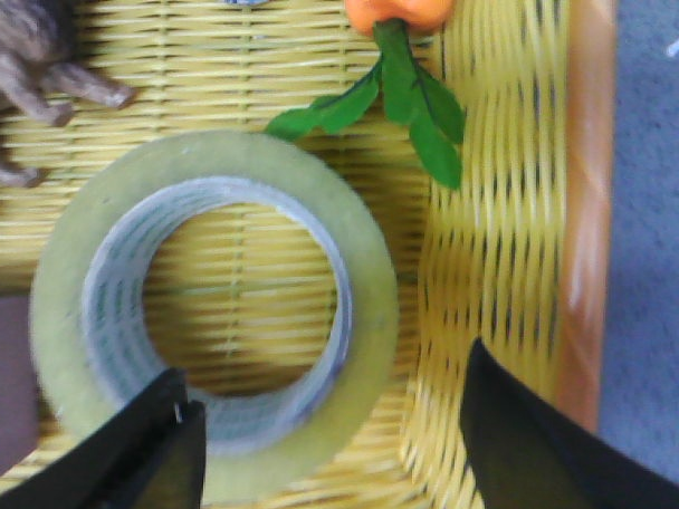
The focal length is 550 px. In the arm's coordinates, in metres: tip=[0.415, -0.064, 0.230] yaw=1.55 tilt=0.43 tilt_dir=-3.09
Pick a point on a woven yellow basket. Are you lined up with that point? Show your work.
Woven yellow basket: pixel (501, 261)
Where the gripper would land: (336, 370)
Error right in the picture: about 0.053 m
Error up in the picture: about 0.032 m
Picture right, in the arm's axes = (cos(yaw), sin(yaw)) = (cos(1.55), sin(1.55)) = (0.021, 1.000)
Picture up, in the arm's axes = (-sin(yaw), cos(yaw)) = (-1.000, 0.021)
Move = error right * picture right + error up * picture up = 0.053 * (0.021, 1.000) + 0.032 * (-1.000, 0.021) = (-0.031, 0.054) m
Goal = tip + move = (0.415, -0.064) + (-0.031, 0.054) = (0.384, -0.010) m
Length of the move = sqrt((-0.031)^2 + 0.054^2) = 0.062 m
Lined up (within 0.02 m)? 0.062 >= 0.02, so no
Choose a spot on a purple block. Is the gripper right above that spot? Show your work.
Purple block: pixel (0, 380)
Where the gripper would land: (336, 370)
Error right in the picture: about -0.120 m
Error up in the picture: about -0.003 m
Picture right, in the arm's axes = (cos(yaw), sin(yaw)) = (cos(1.55), sin(1.55)) = (0.021, 1.000)
Picture up, in the arm's axes = (-sin(yaw), cos(yaw)) = (-1.000, 0.021)
Move = error right * picture right + error up * picture up = -0.120 * (0.021, 1.000) + (-0.003) * (-1.000, 0.021) = (0.000, -0.120) m
Goal = tip + move = (0.415, -0.064) + (0.000, -0.120) = (0.415, -0.184) m
Length of the move = sqrt(0.000^2 + (-0.120)^2) = 0.120 m
Lined up (within 0.02 m)? 0.120 >= 0.02, so no
